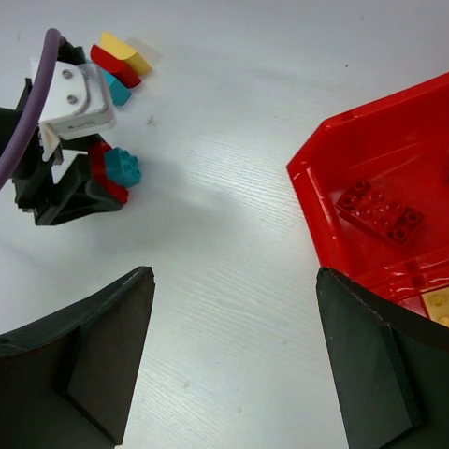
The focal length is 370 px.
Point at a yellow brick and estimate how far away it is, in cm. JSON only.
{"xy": [121, 50], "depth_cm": 41.1}
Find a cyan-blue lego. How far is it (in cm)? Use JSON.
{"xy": [123, 172], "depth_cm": 37.2}
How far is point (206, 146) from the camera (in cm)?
38.2
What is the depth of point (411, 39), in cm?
33.9
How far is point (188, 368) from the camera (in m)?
0.333
